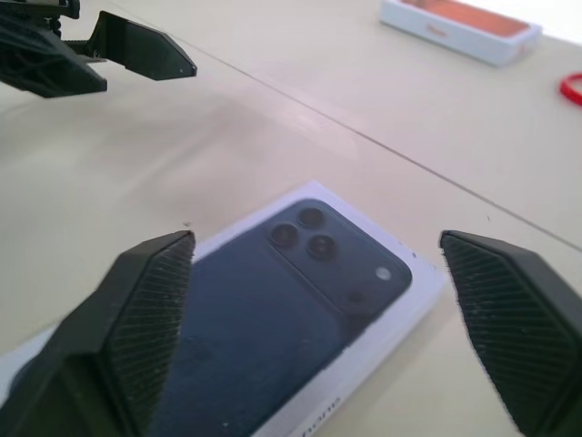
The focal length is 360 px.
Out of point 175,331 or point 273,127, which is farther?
point 273,127

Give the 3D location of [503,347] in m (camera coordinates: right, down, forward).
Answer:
(0.044, 0.026, 0.072)

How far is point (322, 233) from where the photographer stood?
0.646 feet

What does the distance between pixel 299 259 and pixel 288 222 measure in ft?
0.09

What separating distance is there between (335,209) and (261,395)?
11.0cm

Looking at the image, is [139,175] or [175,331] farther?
[139,175]

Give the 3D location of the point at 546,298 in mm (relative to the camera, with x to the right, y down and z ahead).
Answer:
(47, 14, 64)

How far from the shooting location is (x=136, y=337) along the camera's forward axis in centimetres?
6.5

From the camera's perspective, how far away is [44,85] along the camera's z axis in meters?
0.18

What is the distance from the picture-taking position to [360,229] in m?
0.20

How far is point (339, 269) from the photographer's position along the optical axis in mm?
181

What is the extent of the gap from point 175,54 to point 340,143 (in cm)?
14.6

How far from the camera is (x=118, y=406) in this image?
0.06m

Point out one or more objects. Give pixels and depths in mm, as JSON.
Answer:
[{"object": "lid", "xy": [299, 292], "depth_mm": 171}]

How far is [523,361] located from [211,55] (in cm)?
41.2

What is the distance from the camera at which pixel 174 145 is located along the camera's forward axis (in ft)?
0.93

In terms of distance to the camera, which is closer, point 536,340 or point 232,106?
point 536,340

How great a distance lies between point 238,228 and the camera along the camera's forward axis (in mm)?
201
